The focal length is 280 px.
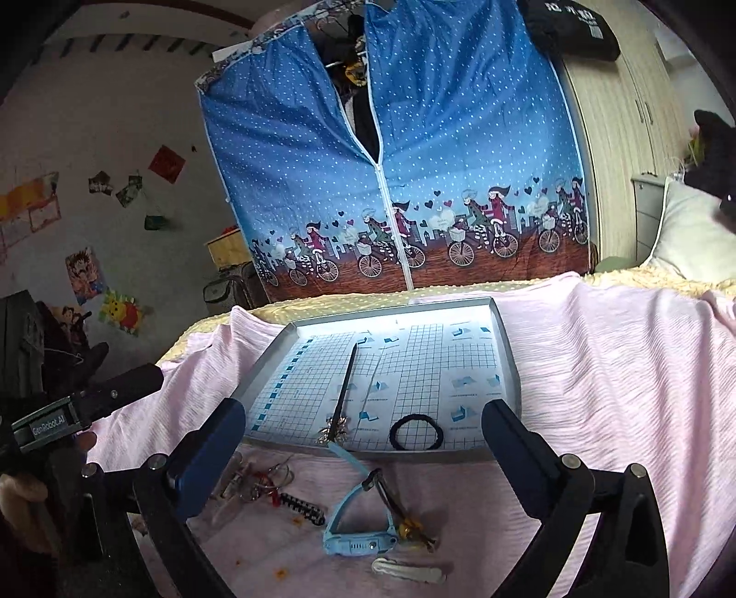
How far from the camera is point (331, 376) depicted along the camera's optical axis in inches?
15.17

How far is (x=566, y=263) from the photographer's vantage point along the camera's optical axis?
0.89 meters

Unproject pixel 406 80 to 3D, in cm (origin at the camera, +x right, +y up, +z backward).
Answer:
(15.3, 85.5, -72.9)

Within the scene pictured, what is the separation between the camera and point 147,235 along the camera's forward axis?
5.595 feet

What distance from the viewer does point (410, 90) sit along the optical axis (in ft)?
2.48

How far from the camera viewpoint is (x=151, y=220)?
67.65 inches

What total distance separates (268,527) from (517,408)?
249mm

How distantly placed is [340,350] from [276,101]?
3.577 ft

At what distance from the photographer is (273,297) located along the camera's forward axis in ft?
4.65

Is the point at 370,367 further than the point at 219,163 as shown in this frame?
No

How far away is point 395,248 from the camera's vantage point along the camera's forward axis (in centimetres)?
105.7

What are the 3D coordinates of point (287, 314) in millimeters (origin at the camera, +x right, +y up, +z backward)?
(-168, 14, -609)

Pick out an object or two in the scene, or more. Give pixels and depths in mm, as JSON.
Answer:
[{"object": "tray", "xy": [508, 363], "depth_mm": 286}, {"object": "blue watch", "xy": [355, 536], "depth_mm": 162}]

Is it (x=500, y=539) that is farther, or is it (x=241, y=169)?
(x=241, y=169)

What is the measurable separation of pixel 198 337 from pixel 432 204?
2.815 feet

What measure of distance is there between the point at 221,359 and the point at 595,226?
1315 mm

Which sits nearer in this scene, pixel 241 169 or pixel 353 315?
pixel 353 315

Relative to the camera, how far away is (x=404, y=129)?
2.787ft
